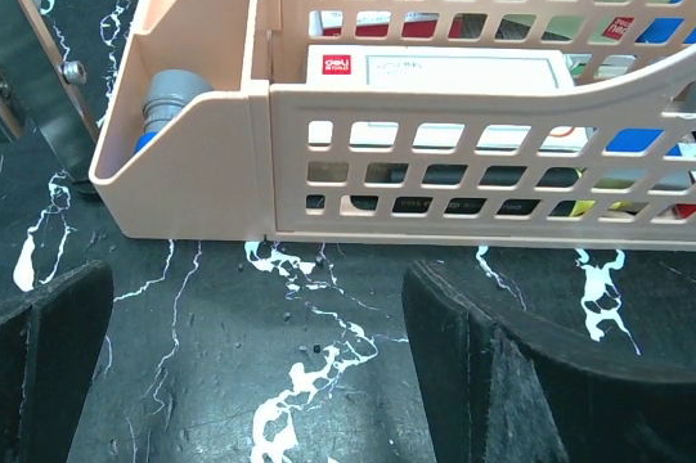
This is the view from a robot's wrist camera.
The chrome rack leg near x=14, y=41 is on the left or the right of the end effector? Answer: left
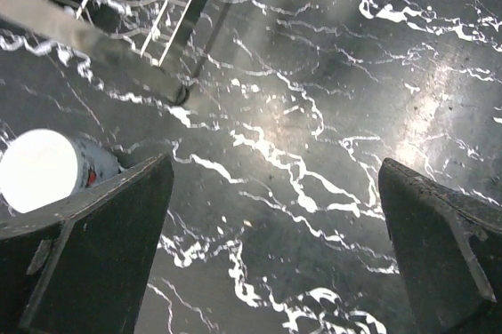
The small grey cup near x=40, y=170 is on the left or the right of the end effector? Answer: left
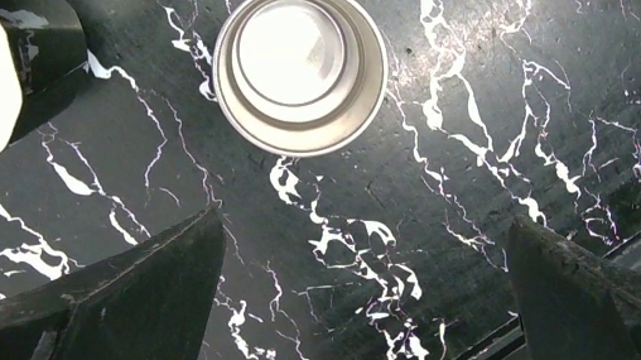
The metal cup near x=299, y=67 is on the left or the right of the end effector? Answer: left
